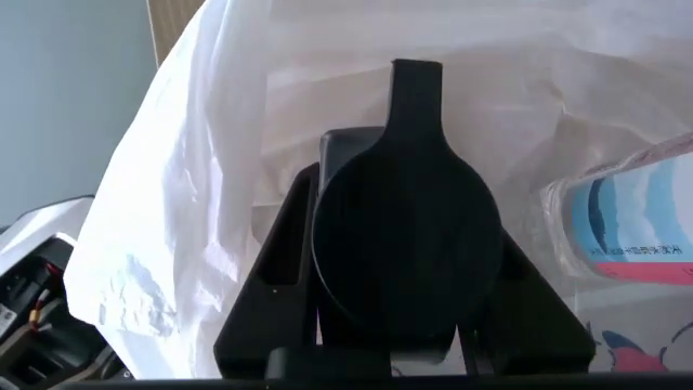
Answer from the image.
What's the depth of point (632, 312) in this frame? roughly 7.9 inches
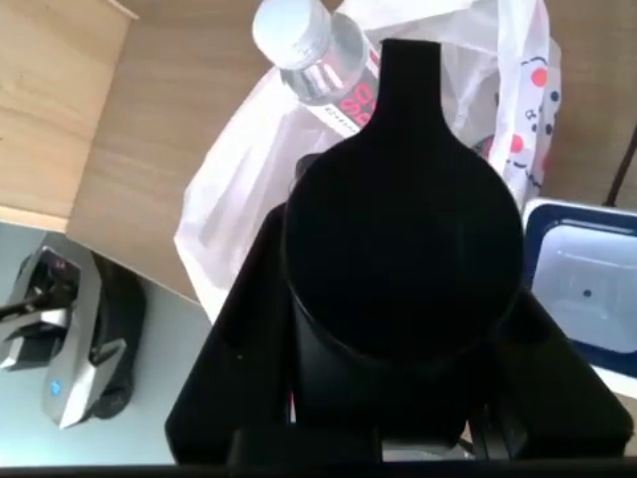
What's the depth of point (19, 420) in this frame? roughly 58.9 inches
